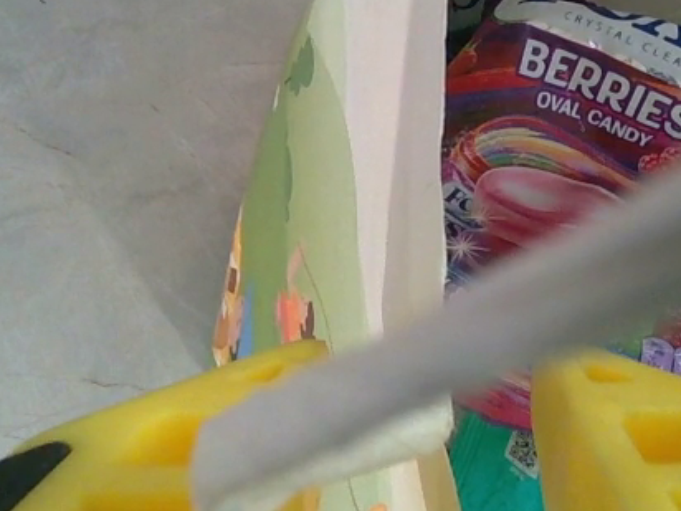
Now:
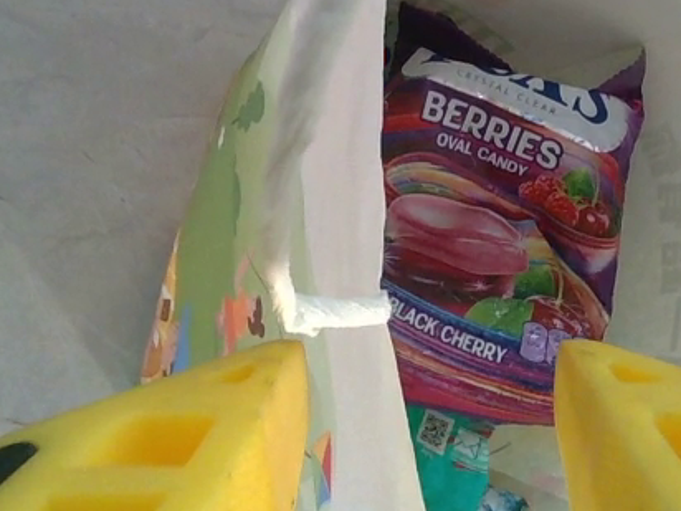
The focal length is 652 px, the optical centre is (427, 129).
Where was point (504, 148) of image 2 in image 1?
[623, 111]
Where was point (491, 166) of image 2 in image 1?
[605, 133]
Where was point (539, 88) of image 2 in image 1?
[672, 36]
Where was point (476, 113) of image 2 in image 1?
[588, 67]
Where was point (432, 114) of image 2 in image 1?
[531, 69]
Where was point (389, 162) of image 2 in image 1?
[476, 129]
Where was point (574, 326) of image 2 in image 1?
out of view
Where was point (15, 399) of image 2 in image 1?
[92, 359]
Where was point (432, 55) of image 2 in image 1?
out of view
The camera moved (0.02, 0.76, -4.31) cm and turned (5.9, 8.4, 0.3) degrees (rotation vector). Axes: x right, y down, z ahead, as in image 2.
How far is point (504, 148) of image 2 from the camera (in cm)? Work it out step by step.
In image 1: (623, 111)
Lens distortion: small
With the camera's turn undone = (623, 111) rotated by (-5.9, -8.4, -0.3) degrees = (523, 177)
Parallax in y = 177 - 148 = 29 px
Pixels from centre = 177 - 129 = 48 px
Depth = (focal length * move down - pixels from centre * move ahead) / parallax = (652 * 0.76 - 48 * (-4.31)) / 29 = (495.52 - (-206.88)) / 29 = 702.4 / 29 = 24.2 cm
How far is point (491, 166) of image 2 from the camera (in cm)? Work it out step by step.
In image 1: (605, 133)
Lens distortion: small
With the camera's turn undone = (605, 133) rotated by (-5.9, -8.4, -0.3) degrees = (506, 199)
Parallax in y = 199 - 166 = 33 px
Pixels from centre = 199 - 129 = 70 px
Depth = (focal length * move down - pixels from centre * move ahead) / parallax = (652 * 0.76 - 70 * (-4.31)) / 33 = (495.52 - (-301.7)) / 33 = 797.22 / 33 = 24.2 cm
